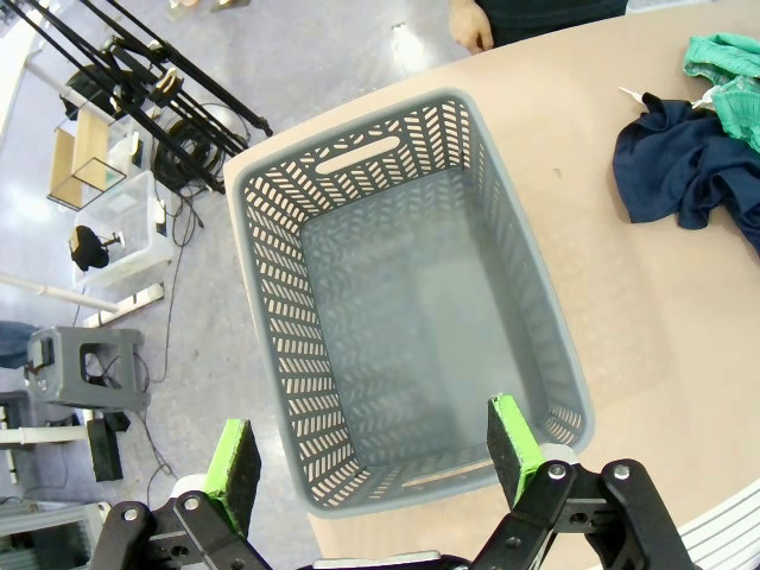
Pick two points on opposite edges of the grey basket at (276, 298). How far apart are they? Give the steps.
True size: about 21.9 cm
Edge pixels: (270, 358), (540, 260)
Size in pixels = sqrt((540 - 270)^2 + (358 - 260)^2) = 287 px
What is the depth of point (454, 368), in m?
0.409
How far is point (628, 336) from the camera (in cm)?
37.5
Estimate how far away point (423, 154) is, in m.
0.414
